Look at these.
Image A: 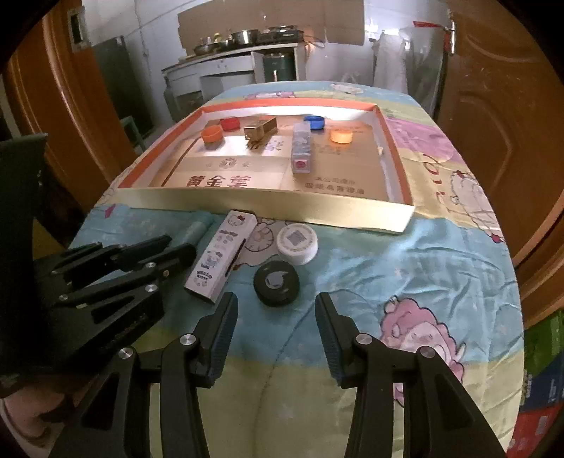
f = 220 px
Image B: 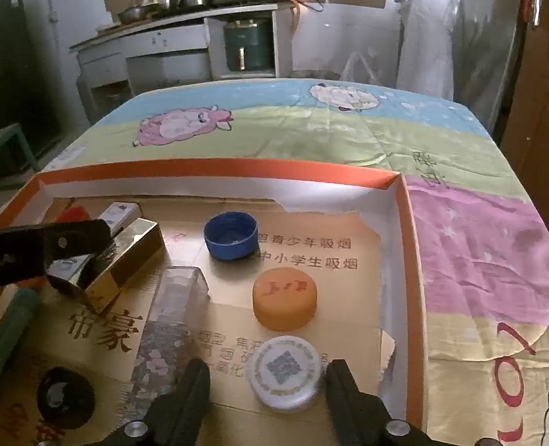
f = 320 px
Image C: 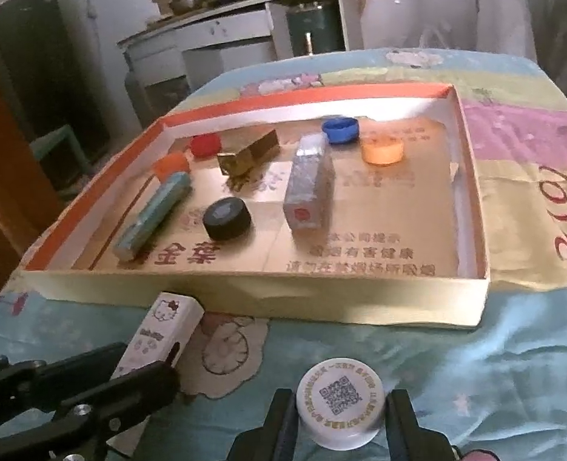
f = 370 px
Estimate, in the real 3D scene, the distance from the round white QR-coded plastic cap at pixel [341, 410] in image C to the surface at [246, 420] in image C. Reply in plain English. roughly 2.1 in
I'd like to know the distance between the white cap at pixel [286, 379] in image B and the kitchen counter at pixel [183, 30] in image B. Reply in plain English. Around 64.4 in, point to point.
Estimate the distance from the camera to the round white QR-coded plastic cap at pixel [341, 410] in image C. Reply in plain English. About 4.1 in.
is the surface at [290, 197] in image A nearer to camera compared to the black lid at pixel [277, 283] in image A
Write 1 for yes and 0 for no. 0
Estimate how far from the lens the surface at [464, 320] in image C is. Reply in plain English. Roughly 5.5 in from the viewpoint.
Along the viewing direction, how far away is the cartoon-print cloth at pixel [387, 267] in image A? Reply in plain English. 5.6 in from the camera.
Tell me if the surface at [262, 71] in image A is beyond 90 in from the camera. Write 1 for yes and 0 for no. 0
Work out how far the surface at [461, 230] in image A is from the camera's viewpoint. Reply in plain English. 6.0 in or so.
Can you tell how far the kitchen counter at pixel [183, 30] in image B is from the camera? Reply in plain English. Looks like 51.5 in.
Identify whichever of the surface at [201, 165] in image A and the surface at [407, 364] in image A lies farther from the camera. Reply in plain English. The surface at [201, 165] in image A lies farther out.
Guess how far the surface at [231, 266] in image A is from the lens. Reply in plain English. 6.1 in from the camera.
